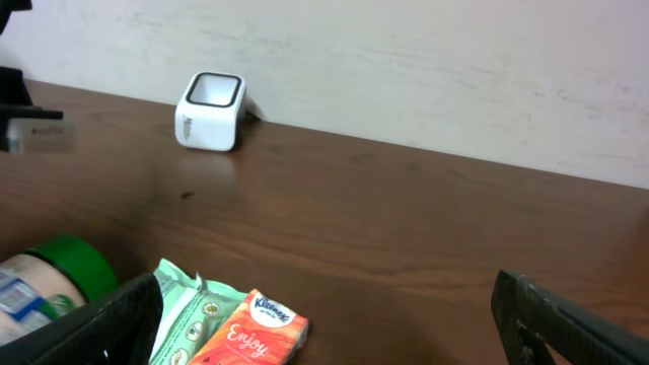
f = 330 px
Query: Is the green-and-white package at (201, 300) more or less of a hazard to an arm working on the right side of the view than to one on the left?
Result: less
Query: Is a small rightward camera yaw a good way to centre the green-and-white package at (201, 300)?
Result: no
